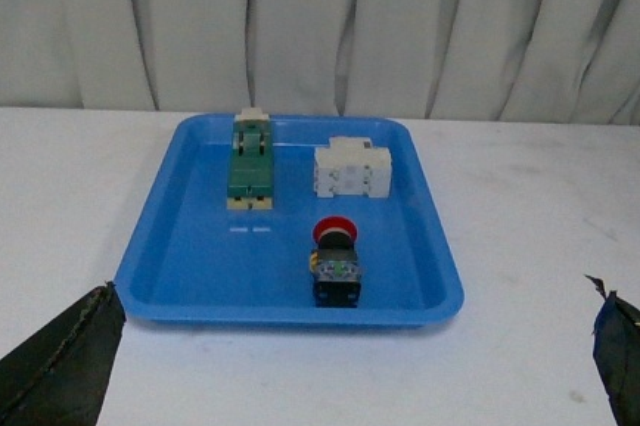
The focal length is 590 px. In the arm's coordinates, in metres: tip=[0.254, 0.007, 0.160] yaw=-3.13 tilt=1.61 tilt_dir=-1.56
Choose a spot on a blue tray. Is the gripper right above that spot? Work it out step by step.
Blue tray: at (204, 263)
Going straight down, the gripper lands: below the image
Gap right in the image ≈ -0.079 m
Gap up in the image ≈ 0.328 m
Image right, in the arm's axes = (cos(yaw), sin(yaw)) = (cos(-3.13), sin(-3.13)) = (-1.000, -0.012)
Image up, in the arm's axes = (-sin(yaw), cos(yaw)) = (0.012, -1.000)
Move = gap right × image right + gap up × image up = -0.079 × (-1.000, -0.012) + 0.328 × (0.012, -1.000) = (0.083, -0.327) m
Goal = tip + move = (0.254, 0.007) + (0.083, -0.327) = (0.337, -0.320) m
Length of the move = √(0.083² + (-0.327)²) = 0.337 m
Lined up (within 0.02 m)? 0.337 ≥ 0.02, so no
